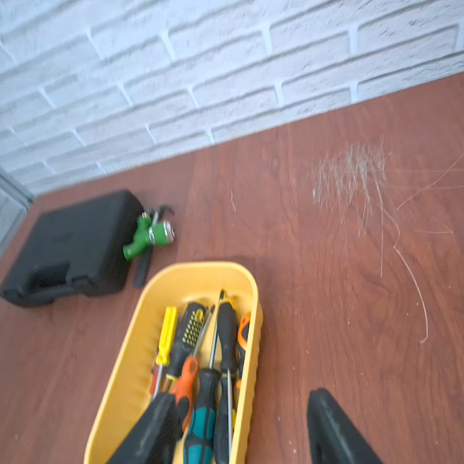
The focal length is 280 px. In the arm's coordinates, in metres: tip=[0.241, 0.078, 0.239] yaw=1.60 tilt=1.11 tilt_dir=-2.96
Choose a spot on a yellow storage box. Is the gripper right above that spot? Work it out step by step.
Yellow storage box: pixel (187, 282)
Going straight down, the gripper lands at: (320, 446)
Error right in the picture ≈ -0.154 m
Error up in the picture ≈ 0.181 m
Picture right, in the arm's axes = (cos(yaw), sin(yaw)) = (cos(1.60), sin(1.60)) = (-0.029, 1.000)
Picture up, in the arm's axes = (-sin(yaw), cos(yaw)) = (-1.000, -0.029)
Move = error right × picture right + error up × picture up = -0.154 × (-0.029, 1.000) + 0.181 × (-1.000, -0.029) = (-0.177, -0.159) m
New position = tip + move = (0.241, 0.078) + (-0.177, -0.159) = (0.064, -0.081) m
Length of the move = √((-0.177)² + (-0.159)²) = 0.238 m
Lined up (within 0.02 m)? 0.238 ≥ 0.02, so no
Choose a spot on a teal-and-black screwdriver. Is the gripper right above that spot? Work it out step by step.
Teal-and-black screwdriver: pixel (198, 446)
Going straight down, the gripper lands at: (320, 446)
Error right in the picture ≈ -0.117 m
Error up in the picture ≈ -0.001 m
Picture right, in the arm's axes = (cos(yaw), sin(yaw)) = (cos(1.60), sin(1.60)) = (-0.029, 1.000)
Picture up, in the arm's axes = (-sin(yaw), cos(yaw)) = (-1.000, -0.029)
Move = error right × picture right + error up × picture up = -0.117 × (-0.029, 1.000) + (-0.001) × (-1.000, -0.029) = (0.004, -0.117) m
New position = tip + move = (0.241, 0.078) + (0.004, -0.117) = (0.245, -0.039) m
Length of the move = √(0.004² + (-0.117)²) = 0.117 m
Lined up (within 0.02 m)? 0.117 ≥ 0.02, so no
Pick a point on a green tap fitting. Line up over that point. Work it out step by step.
Green tap fitting: pixel (153, 235)
Going straight down, the gripper lands at: (320, 446)
Error right in the picture ≈ -0.239 m
Error up in the picture ≈ 0.286 m
Picture right, in the arm's axes = (cos(yaw), sin(yaw)) = (cos(1.60), sin(1.60)) = (-0.029, 1.000)
Picture up, in the arm's axes = (-sin(yaw), cos(yaw)) = (-1.000, -0.029)
Move = error right × picture right + error up × picture up = -0.239 × (-0.029, 1.000) + 0.286 × (-1.000, -0.029) = (-0.279, -0.247) m
New position = tip + move = (0.241, 0.078) + (-0.279, -0.247) = (-0.038, -0.169) m
Length of the move = √((-0.279)² + (-0.247)²) = 0.373 m
Lined up to begin with (within 0.02 m)? 0.373 ≥ 0.02, so no
